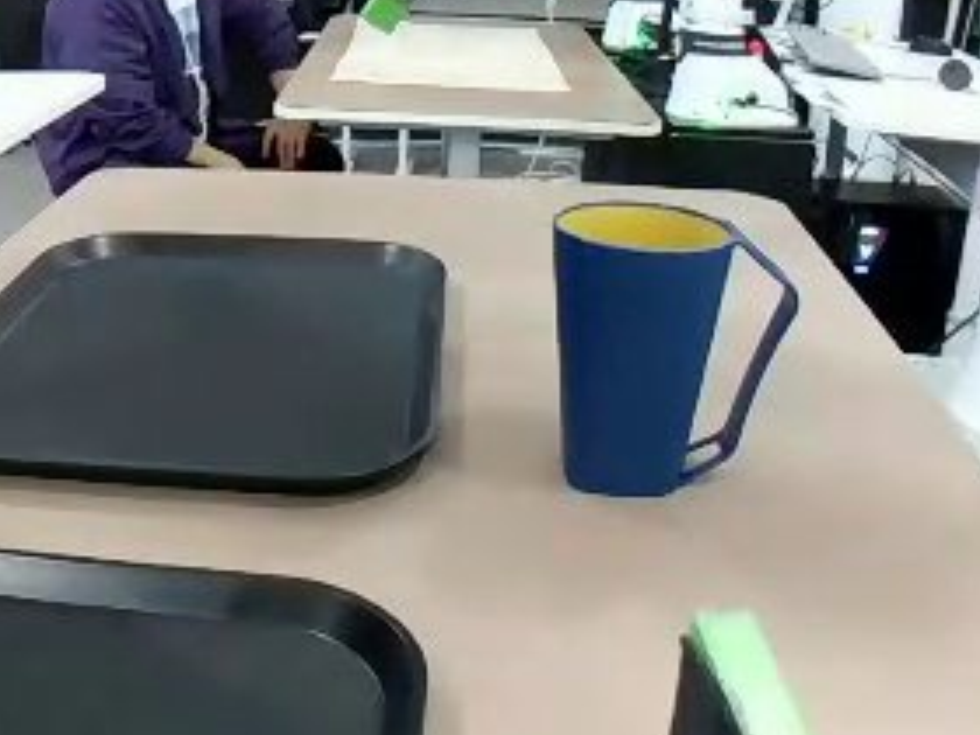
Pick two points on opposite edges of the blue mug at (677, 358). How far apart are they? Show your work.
Real span ≈ 12.2 cm
Edges: (677, 211), (677, 488)
Apparent span = 488 − 211 = 277 px
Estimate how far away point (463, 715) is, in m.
0.401
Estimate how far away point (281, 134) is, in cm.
233.4
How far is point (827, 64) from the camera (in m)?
2.193
